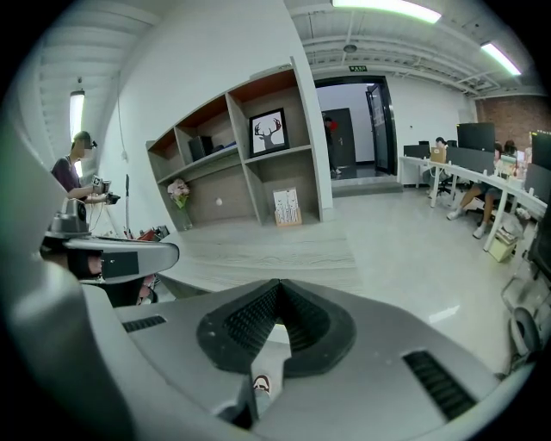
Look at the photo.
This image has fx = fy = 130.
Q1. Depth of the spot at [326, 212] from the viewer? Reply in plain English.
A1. Along the camera's viewing axis, the spot at [326, 212] is 0.55 m out.

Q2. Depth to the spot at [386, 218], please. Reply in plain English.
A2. The photo places the spot at [386, 218] at a depth of 1.50 m.

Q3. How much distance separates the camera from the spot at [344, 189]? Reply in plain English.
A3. The depth of the spot at [344, 189] is 2.69 m.

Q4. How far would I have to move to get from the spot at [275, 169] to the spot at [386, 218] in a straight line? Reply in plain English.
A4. Straight-line distance, the spot at [275, 169] to the spot at [386, 218]: 1.79 m.

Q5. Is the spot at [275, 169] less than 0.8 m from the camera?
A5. yep

